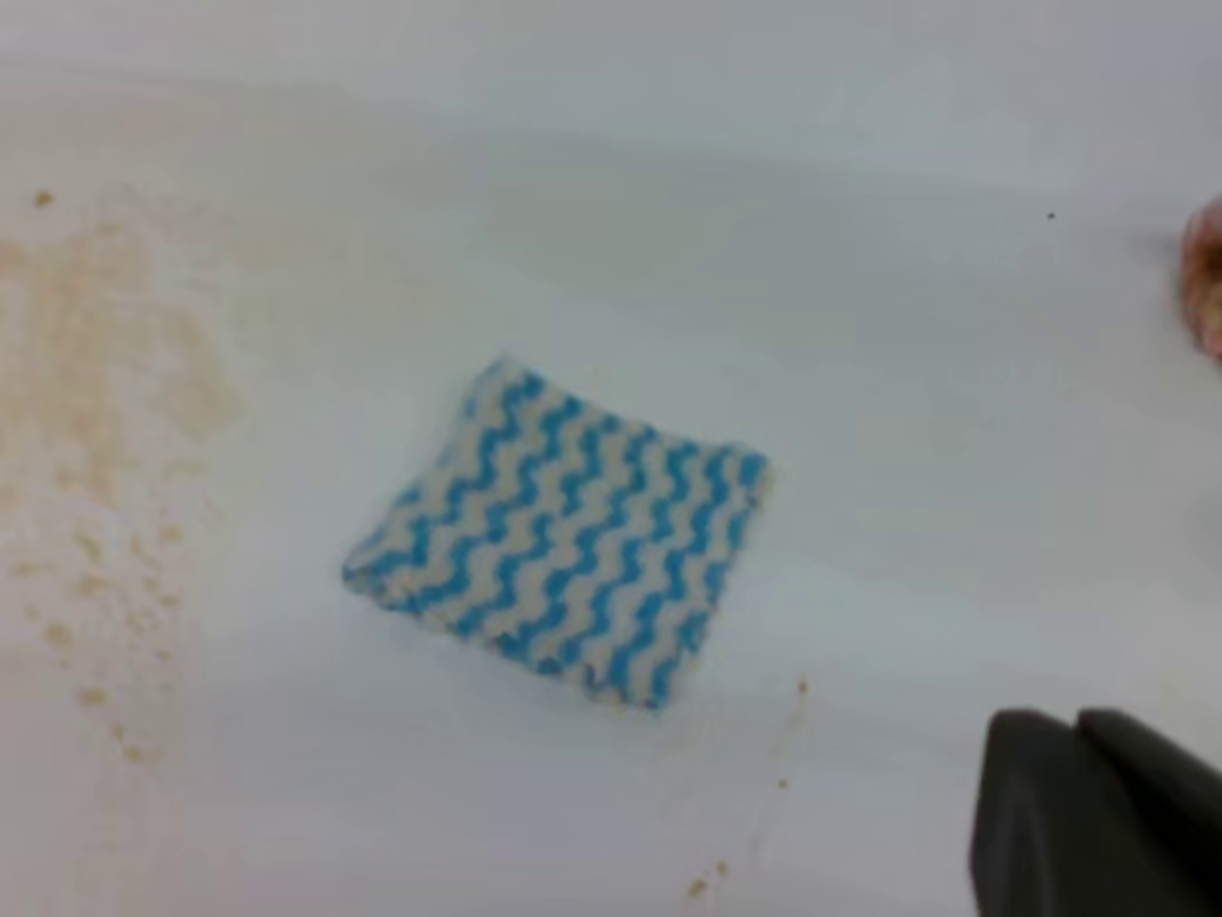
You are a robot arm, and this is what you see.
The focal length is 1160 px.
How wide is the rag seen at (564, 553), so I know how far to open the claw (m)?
0.098 m
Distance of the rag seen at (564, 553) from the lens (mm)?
335 mm
